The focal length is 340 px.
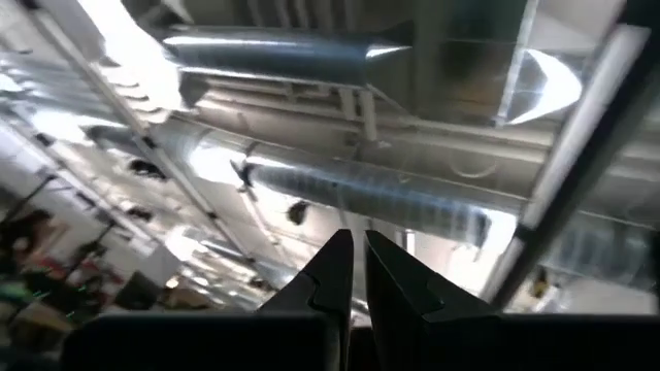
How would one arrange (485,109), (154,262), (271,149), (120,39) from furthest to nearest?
(154,262)
(271,149)
(120,39)
(485,109)

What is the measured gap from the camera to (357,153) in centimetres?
293.4

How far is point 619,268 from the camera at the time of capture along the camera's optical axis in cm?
217.1

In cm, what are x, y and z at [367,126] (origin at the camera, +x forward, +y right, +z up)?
(263.0, 27.6, 48.9)

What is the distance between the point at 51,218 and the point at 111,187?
829 millimetres

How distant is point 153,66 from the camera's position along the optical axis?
2.684m

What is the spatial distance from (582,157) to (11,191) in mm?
5525

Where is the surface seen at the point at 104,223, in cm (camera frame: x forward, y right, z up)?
(462.5, -318.4, -48.6)

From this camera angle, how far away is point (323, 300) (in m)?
0.061

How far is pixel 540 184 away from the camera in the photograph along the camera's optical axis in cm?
157.6

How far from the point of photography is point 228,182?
12.253ft

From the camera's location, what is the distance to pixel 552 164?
1439 millimetres

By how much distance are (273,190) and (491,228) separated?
2.065 m

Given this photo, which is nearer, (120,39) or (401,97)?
(401,97)

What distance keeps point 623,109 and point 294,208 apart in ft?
10.665

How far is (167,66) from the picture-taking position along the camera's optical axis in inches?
103.09

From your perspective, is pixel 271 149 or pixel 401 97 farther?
pixel 271 149

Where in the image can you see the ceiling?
[357,263]
